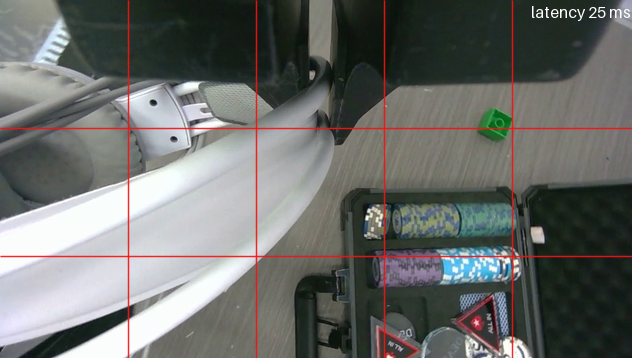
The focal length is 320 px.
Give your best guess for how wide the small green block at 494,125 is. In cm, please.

3.9 cm

